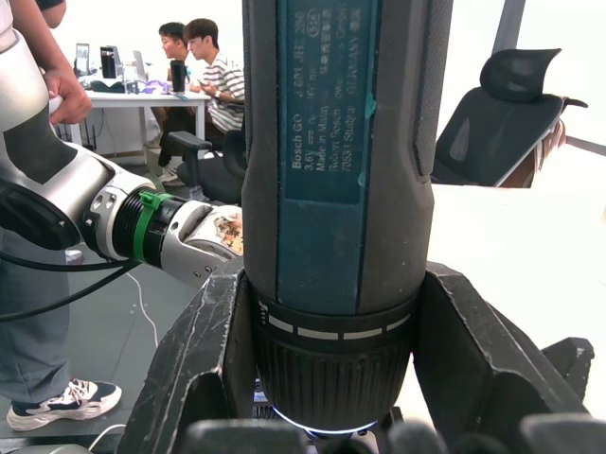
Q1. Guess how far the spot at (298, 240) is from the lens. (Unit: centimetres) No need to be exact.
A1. 7 cm

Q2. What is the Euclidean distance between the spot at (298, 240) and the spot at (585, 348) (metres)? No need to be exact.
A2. 0.09 m

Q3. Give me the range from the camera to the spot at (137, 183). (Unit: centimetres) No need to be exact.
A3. 28 cm

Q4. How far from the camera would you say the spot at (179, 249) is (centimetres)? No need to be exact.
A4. 25 cm

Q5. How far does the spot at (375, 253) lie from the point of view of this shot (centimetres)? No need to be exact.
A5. 6 cm

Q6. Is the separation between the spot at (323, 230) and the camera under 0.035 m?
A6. nope

